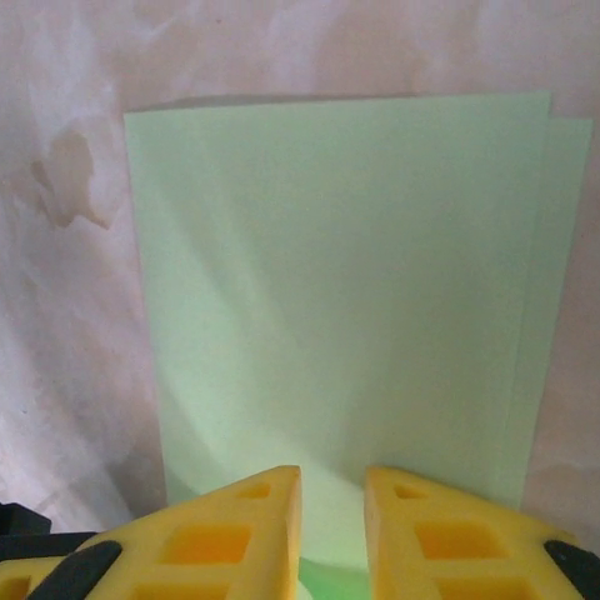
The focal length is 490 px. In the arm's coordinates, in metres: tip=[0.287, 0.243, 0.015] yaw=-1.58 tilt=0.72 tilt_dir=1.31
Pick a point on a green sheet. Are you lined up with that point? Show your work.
Green sheet: pixel (354, 284)
Where the gripper would land, going straight down: (352, 477)
Gap right in the picture ≈ 0.001 m
Gap up in the picture ≈ 0.040 m
Picture right, in the arm's axes = (cos(yaw), sin(yaw)) = (cos(-1.58), sin(-1.58)) = (-0.009, -1.000)
Picture up, in the arm's axes = (-sin(yaw), cos(yaw)) = (1.000, -0.009)
Move = gap right · picture right + gap up · picture up = 0.001 · (-0.009, -1.000) + 0.040 · (1.000, -0.009) = (0.040, -0.001) m
Goal = tip + move = (0.287, 0.243) + (0.040, -0.001) = (0.327, 0.242) m
Length of the move = √(0.040² + (-0.001)²) = 0.040 m
Lined up (within 0.02 m)? 0.040 ≥ 0.02, so no
